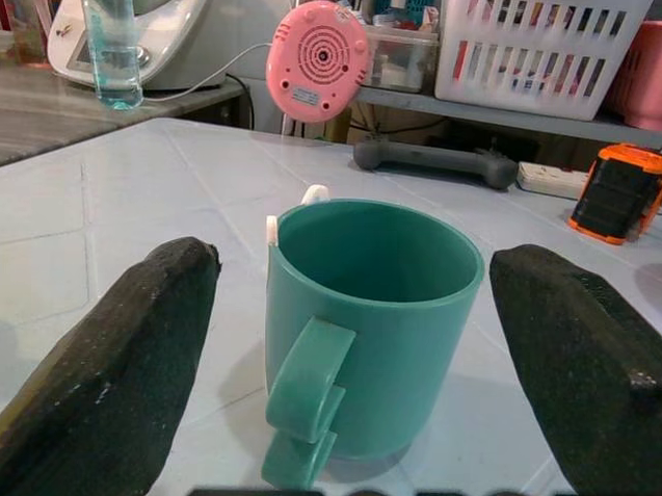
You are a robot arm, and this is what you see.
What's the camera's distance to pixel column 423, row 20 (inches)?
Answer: 26.8 in
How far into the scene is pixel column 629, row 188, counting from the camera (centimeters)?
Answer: 39.5 cm
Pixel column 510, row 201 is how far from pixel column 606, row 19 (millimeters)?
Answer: 235 mm
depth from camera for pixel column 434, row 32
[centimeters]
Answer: 59.6 cm
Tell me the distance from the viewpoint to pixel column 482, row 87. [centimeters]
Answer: 54.7 cm
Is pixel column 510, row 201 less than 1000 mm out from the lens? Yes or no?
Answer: Yes
